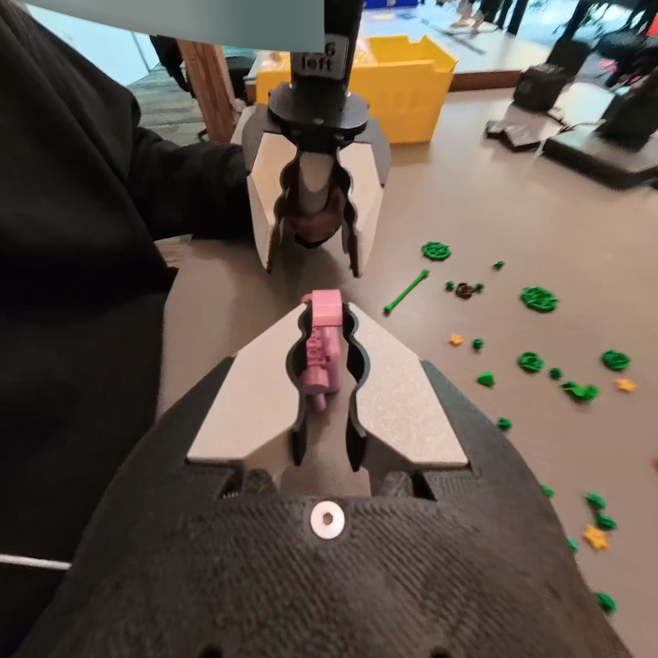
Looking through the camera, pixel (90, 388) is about 17.1 cm away.
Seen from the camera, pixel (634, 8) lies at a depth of 147.0 cm.
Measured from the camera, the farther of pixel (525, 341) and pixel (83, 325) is pixel (525, 341).
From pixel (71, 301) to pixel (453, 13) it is 169.3 cm.
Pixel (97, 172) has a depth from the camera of 21.4 cm.
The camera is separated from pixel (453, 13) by 110.8 cm.
